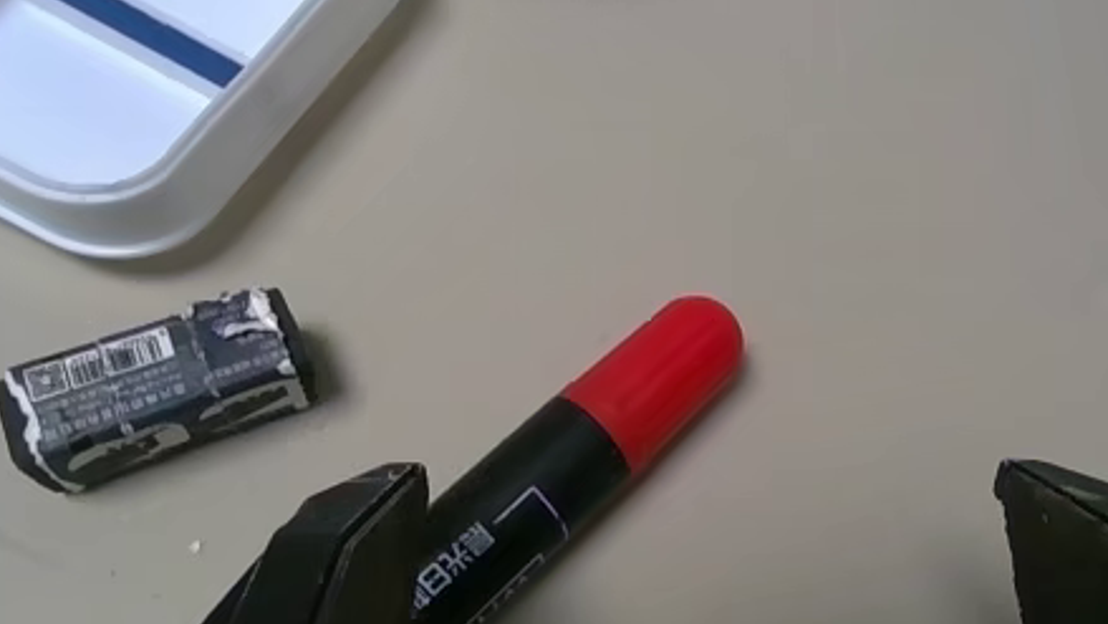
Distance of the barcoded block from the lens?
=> 14.7cm or so.
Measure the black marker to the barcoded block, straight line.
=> That's roughly 5.9cm.
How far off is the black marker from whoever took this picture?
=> Looks like 14.9cm.
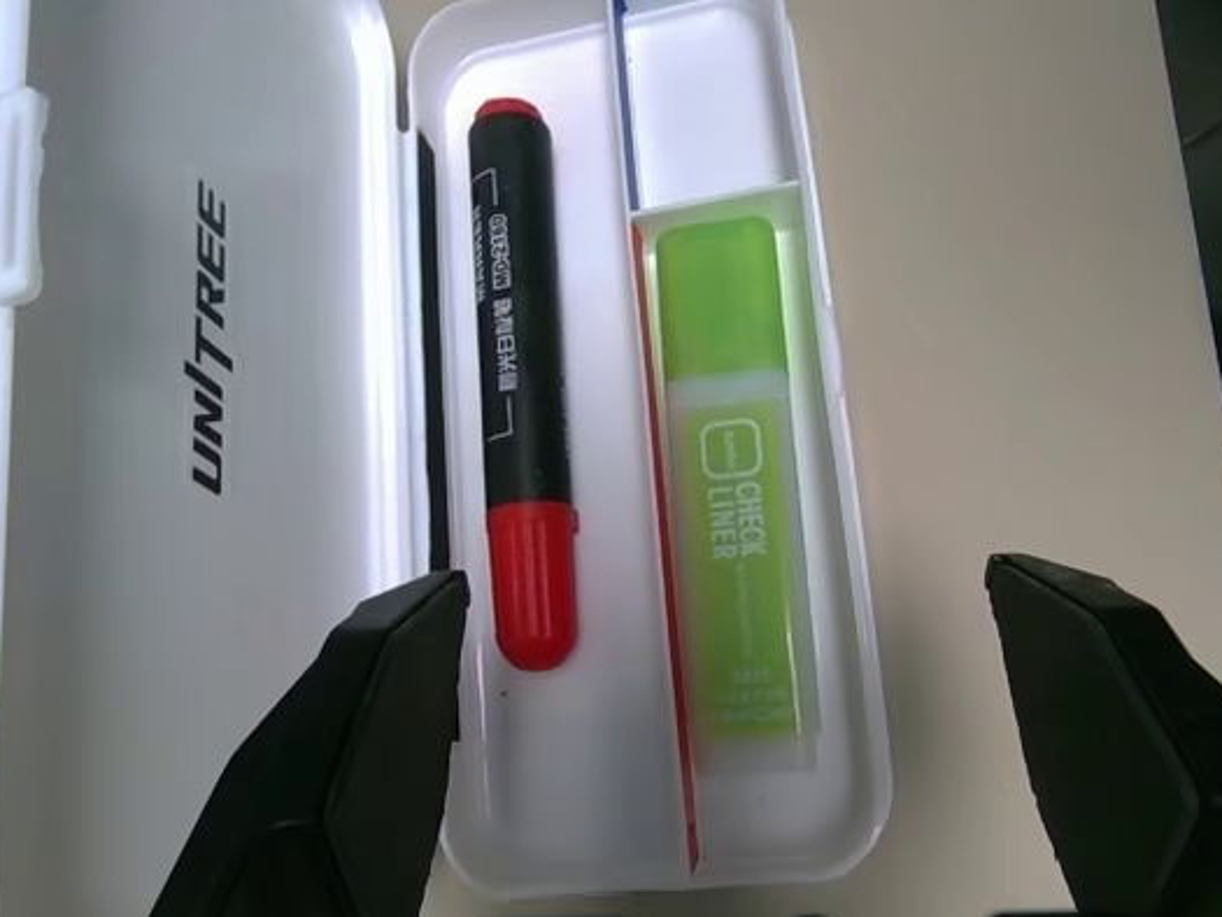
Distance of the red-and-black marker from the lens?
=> 18.0cm or so.
